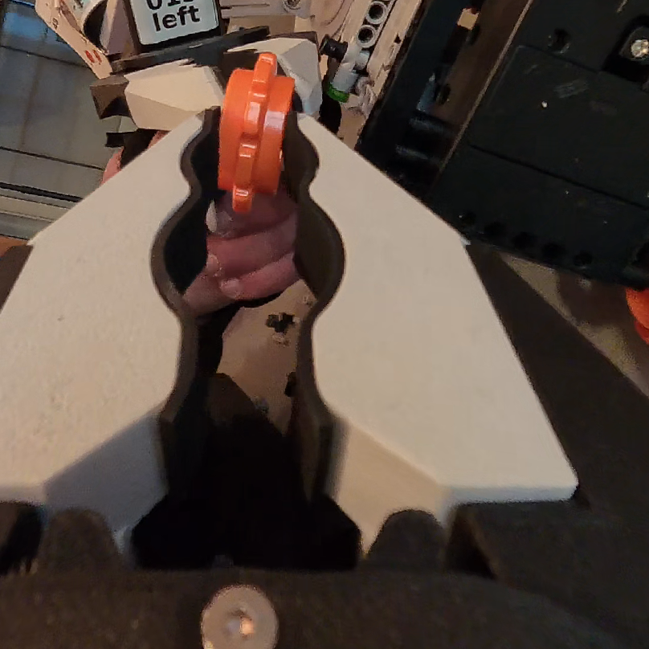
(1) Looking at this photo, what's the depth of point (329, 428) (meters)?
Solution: 0.075 meters, roughly.
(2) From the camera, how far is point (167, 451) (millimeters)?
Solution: Estimated at 74 millimeters.
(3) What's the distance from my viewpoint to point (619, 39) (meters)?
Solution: I'd say 0.133 meters.
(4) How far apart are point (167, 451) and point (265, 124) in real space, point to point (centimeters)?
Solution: I get 7.6 centimeters.
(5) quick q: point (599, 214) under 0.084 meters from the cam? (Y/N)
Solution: N
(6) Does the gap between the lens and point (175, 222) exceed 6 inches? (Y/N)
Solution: N
